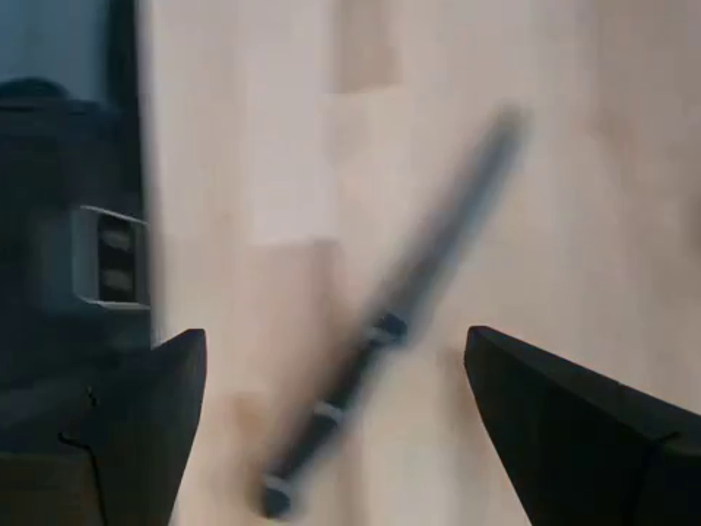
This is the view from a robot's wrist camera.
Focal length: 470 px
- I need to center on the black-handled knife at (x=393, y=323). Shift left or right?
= right
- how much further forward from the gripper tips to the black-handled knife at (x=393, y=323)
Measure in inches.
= 3.5
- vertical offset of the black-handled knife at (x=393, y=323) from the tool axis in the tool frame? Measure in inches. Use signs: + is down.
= 1.6
